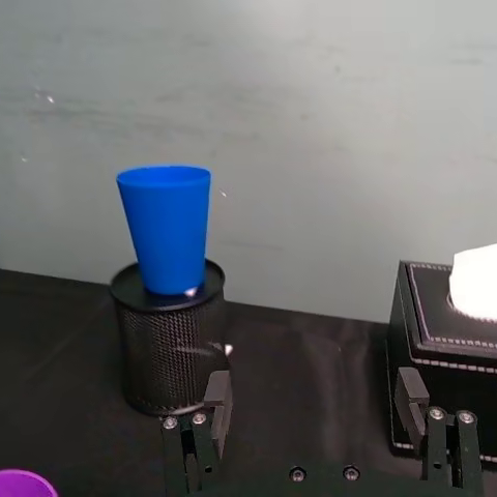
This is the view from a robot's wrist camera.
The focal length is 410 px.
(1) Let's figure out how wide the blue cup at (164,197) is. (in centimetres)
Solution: 5 centimetres
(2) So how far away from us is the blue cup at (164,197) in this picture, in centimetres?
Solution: 25 centimetres
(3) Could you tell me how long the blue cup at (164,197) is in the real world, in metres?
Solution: 0.09 metres
